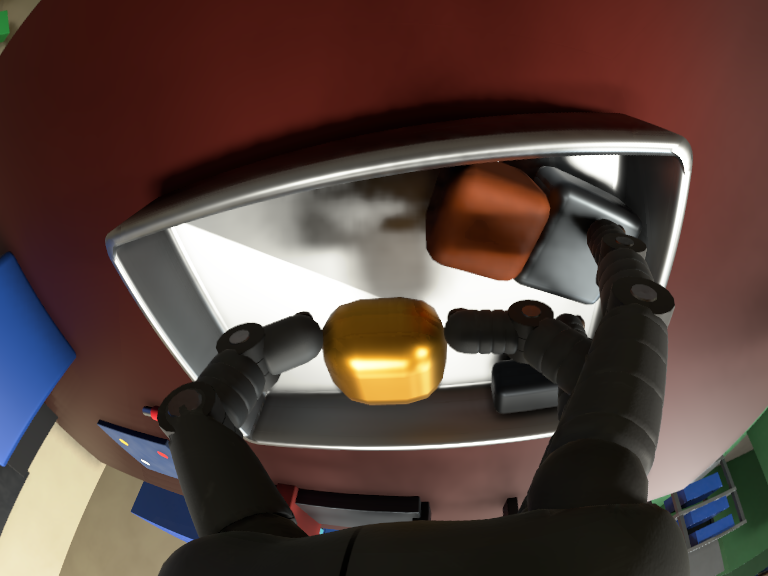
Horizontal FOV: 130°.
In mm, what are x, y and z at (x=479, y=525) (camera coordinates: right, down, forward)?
(12, 29, 33)

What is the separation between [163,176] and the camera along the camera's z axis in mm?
156

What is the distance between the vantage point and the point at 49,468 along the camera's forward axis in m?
0.51

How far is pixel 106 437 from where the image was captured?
1.587 ft

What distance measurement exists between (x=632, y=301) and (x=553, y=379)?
0.04 m

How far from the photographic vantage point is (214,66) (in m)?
0.12

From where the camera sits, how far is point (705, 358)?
0.20m

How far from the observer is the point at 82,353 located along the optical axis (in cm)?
29.0

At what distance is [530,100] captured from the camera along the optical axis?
0.395ft

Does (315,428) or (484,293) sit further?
(315,428)

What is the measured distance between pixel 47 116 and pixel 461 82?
10.56 inches

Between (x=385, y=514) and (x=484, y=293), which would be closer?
(x=484, y=293)

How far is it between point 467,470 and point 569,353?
29.8 centimetres

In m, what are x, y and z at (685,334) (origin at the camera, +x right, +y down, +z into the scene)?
(0.233, 0.036, 0.186)

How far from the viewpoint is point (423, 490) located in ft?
1.20

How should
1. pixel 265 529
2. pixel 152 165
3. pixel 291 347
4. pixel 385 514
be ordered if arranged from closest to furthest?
pixel 265 529
pixel 291 347
pixel 152 165
pixel 385 514

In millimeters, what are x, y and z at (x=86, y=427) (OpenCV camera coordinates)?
(-650, 305, 489)

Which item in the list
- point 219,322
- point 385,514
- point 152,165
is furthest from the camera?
point 385,514

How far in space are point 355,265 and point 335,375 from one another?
6.6 centimetres

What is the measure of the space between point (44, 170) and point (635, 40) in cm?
37.7

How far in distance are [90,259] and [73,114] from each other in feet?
0.39

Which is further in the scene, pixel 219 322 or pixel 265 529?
pixel 219 322

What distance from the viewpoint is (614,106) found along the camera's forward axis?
11.4cm
